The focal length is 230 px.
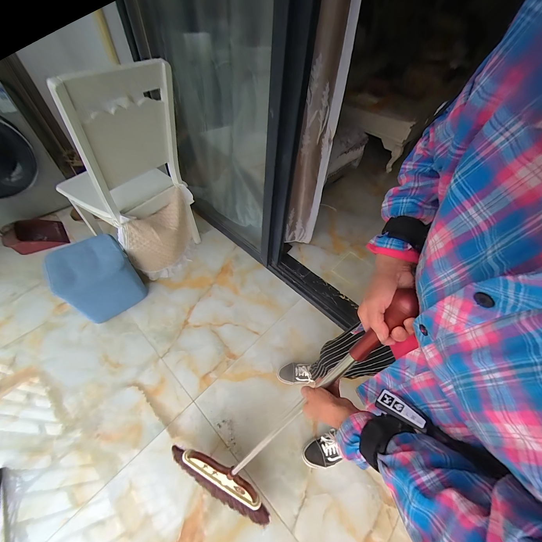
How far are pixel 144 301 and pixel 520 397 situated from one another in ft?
4.48

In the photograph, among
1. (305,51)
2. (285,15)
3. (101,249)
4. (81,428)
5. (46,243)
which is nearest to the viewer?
(285,15)

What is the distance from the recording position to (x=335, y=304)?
128.6 centimetres

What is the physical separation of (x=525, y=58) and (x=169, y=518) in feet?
4.03

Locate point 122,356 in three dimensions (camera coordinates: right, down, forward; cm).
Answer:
(-69.0, 39.4, 107.1)

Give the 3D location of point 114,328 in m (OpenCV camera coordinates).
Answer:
(-0.769, 0.284, 1.137)

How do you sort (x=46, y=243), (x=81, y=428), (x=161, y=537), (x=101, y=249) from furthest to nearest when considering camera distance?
(x=46, y=243), (x=101, y=249), (x=81, y=428), (x=161, y=537)

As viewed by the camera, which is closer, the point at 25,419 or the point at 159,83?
the point at 159,83

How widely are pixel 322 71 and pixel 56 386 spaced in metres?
1.72

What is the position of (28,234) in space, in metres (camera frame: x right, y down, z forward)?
(-1.459, -0.220, 1.389)

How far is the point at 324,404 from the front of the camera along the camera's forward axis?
37.4 cm

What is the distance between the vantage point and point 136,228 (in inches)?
41.75

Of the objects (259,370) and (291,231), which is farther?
(291,231)

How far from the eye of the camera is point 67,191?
1073mm

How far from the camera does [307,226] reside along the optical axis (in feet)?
4.56

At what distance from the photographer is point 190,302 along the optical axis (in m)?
1.27

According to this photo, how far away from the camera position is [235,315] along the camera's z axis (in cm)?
121.6

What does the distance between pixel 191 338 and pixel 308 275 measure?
0.74 m

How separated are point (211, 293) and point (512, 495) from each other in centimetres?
122.4

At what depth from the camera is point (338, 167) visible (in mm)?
1852

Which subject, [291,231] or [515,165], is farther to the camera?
[291,231]

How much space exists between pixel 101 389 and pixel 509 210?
134.4 centimetres

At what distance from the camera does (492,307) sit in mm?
165
